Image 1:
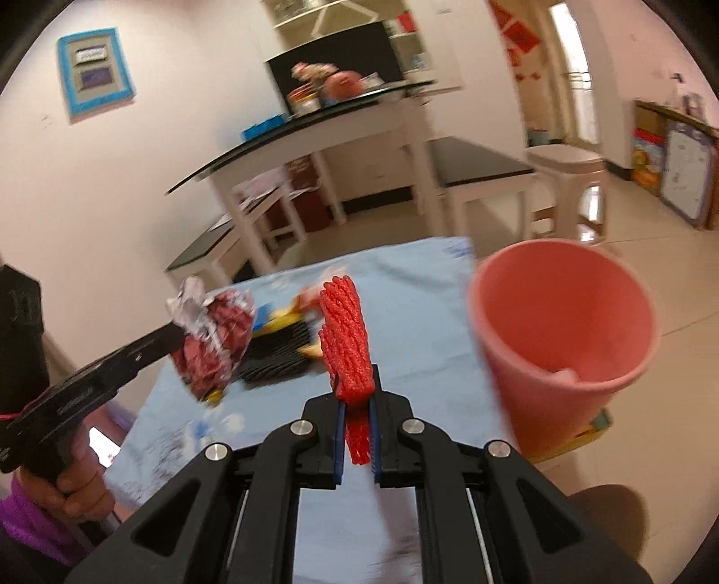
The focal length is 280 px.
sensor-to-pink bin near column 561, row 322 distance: 0.321 meters
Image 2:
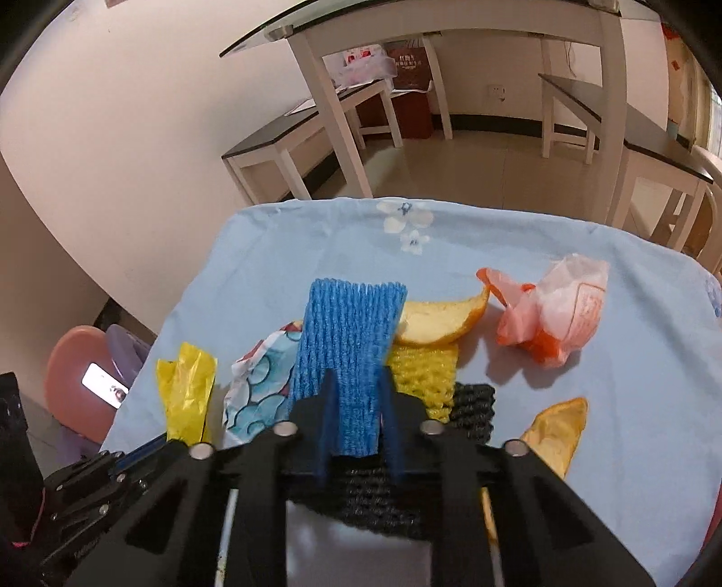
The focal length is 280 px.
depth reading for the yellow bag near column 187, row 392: 0.142 meters
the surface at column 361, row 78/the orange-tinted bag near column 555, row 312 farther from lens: The surface at column 361, row 78
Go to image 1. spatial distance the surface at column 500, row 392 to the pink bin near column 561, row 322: 0.187 meters
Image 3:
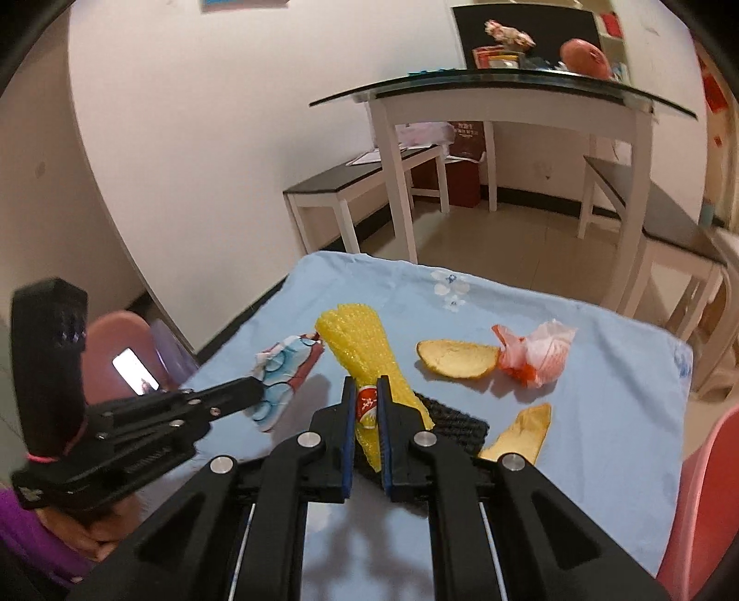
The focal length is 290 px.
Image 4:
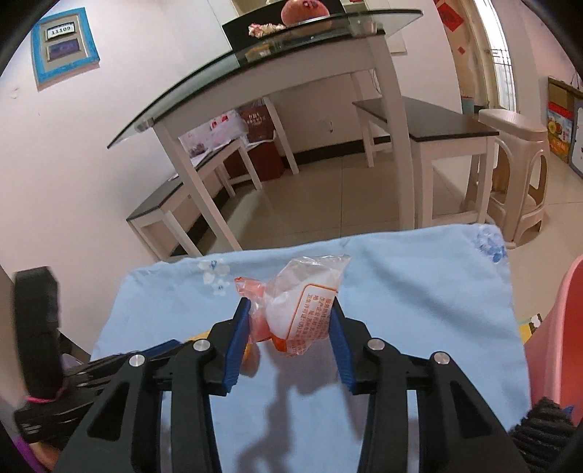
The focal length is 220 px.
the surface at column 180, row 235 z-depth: 0.895 meters
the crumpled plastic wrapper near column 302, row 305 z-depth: 0.112 meters
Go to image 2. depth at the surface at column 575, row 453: 0.094 meters
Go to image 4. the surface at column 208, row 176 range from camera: 1.554 meters
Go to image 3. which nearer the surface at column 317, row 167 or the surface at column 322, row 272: The surface at column 322, row 272
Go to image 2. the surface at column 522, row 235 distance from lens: 0.169 meters
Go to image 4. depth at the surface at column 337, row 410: 0.117 meters
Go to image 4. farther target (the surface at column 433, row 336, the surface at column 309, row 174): The surface at column 309, row 174
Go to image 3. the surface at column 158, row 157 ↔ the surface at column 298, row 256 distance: 0.747 meters
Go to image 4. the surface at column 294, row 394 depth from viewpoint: 0.136 meters
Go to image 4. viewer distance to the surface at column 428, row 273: 0.155 meters
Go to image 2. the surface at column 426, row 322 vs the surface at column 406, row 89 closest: The surface at column 426, row 322
